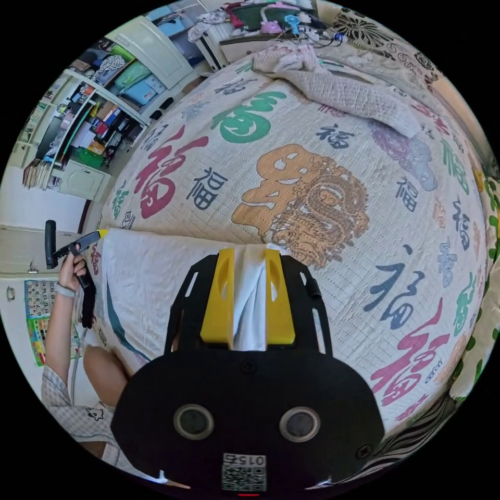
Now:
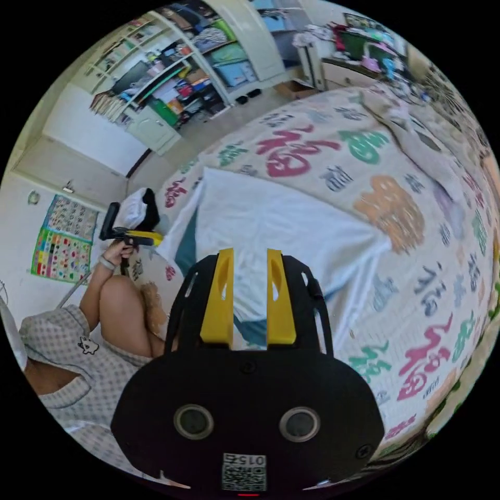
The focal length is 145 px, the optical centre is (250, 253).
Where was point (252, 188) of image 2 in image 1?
[134, 240]
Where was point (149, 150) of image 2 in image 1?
[88, 200]
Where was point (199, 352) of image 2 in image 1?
on the gripper
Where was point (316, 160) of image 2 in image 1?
[182, 174]
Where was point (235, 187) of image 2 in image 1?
[124, 243]
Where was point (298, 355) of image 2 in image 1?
on the gripper
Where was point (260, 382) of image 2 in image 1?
on the gripper
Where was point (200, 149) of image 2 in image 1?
hidden
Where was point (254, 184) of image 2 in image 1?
[134, 234]
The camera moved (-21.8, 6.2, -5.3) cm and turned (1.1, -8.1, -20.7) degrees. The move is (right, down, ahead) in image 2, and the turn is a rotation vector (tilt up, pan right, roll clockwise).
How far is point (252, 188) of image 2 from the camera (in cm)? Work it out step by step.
Match in image 1: (134, 240)
Lens distortion: too large to triangulate
Estimated depth ≈ 37.8 cm
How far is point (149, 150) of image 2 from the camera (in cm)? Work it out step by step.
Match in image 1: (88, 200)
Lens distortion: too large to triangulate
Estimated depth ≈ 182.6 cm
